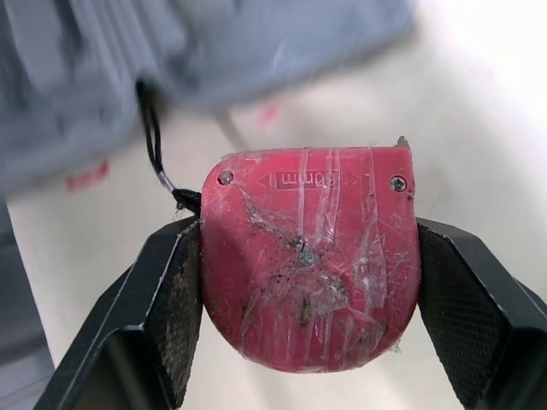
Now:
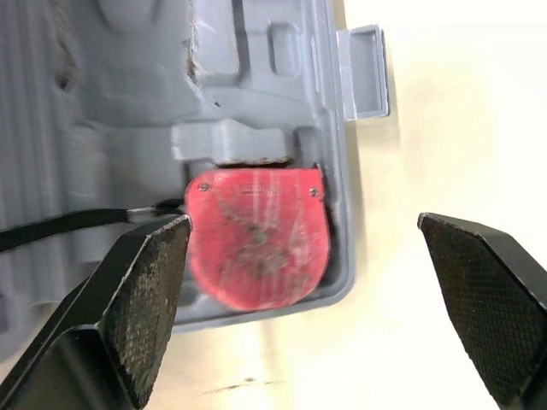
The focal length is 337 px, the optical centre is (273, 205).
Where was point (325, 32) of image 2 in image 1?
out of view
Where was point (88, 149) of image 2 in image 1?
out of view
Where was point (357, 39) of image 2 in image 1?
out of view
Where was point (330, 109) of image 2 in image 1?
out of view
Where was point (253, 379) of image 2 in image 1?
hidden
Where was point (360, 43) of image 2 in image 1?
out of view
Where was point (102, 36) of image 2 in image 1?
out of view
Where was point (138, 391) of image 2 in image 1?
on the gripper
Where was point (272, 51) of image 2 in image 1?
out of view
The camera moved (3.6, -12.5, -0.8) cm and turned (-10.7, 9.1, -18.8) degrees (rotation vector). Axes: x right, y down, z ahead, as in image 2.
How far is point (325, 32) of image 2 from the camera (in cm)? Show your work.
Match in image 1: out of view, so can't triangulate
Estimated depth ≈ 14.6 cm
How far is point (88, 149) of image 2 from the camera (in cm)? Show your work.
Match in image 1: out of view, so can't triangulate
Estimated depth ≈ 13.2 cm
